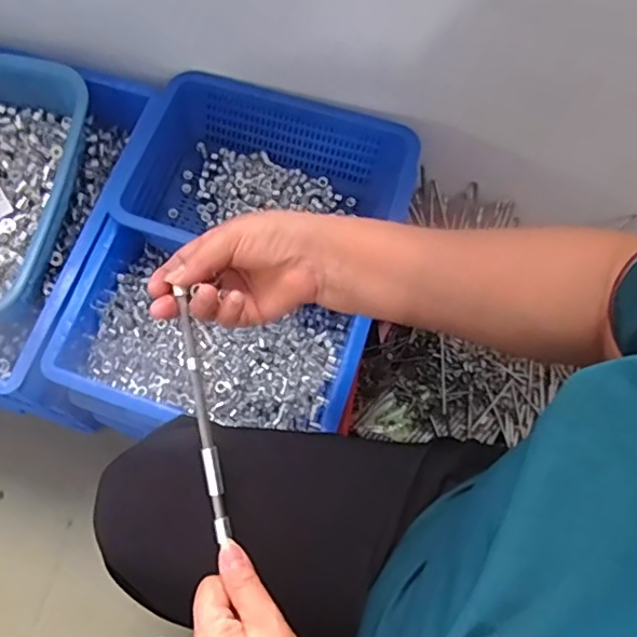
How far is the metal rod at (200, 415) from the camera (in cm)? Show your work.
Edges: (180, 288), (225, 545)
Real size ≈ 18.9 cm
Apparent size = √((225 − 180)² + (545 − 288)²) = 261 px
Focal length ≈ 600 px
Depth = focal length × real size ÷ apparent size = 600 × 18.9 ÷ 261 = 43.4 cm
